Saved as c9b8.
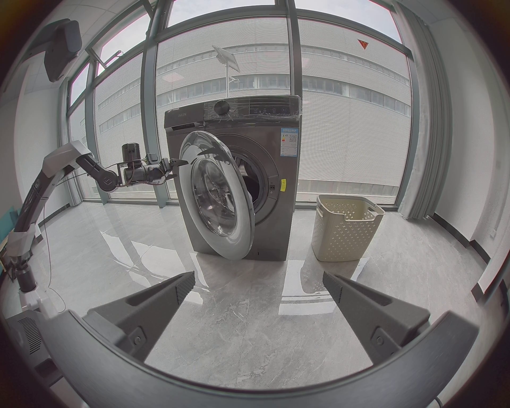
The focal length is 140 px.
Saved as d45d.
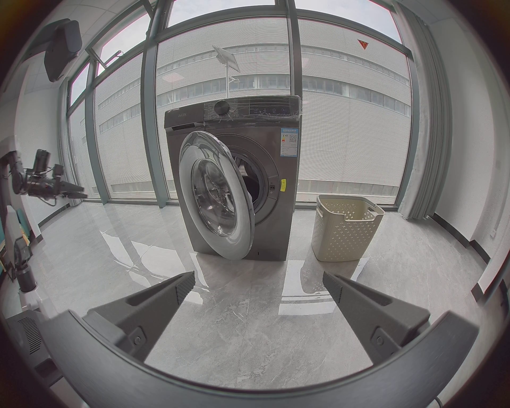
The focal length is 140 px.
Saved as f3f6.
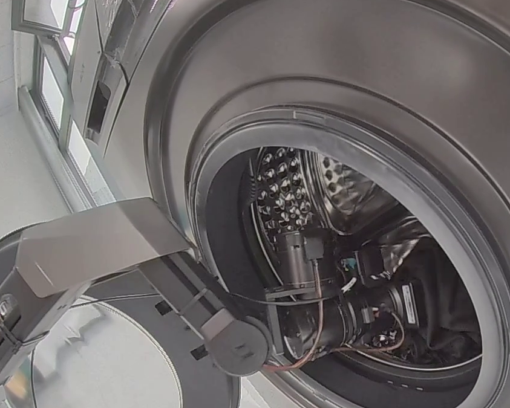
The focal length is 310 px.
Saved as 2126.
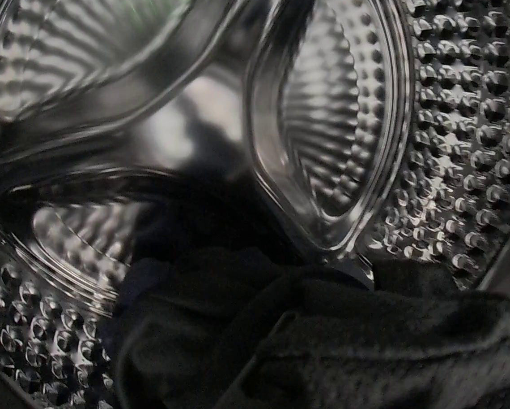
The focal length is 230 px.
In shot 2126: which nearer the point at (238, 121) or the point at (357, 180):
The point at (238, 121).
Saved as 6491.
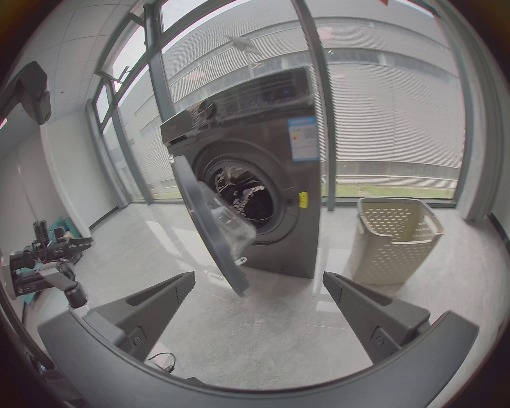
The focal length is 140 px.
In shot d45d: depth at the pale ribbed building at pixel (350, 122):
0.977 m.
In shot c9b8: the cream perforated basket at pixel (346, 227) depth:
0.624 m.
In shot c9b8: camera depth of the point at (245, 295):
0.591 m.
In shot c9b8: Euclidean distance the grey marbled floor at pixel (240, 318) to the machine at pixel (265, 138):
0.752 m.
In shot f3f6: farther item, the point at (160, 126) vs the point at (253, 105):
The point at (160, 126).
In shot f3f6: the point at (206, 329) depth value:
0.249 m.
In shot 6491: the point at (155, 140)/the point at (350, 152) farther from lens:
The point at (155, 140).
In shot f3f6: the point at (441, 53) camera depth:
0.106 m.
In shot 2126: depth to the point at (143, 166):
0.189 m.
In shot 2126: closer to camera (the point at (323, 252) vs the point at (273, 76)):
The point at (273, 76).
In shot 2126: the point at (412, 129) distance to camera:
0.243 m.
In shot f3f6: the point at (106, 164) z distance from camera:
0.456 m.
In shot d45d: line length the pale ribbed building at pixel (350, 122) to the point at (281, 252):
1.262 m.
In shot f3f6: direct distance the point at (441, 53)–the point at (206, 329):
0.243 m.
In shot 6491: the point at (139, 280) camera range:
0.774 m.
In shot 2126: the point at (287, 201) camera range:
0.248 m.
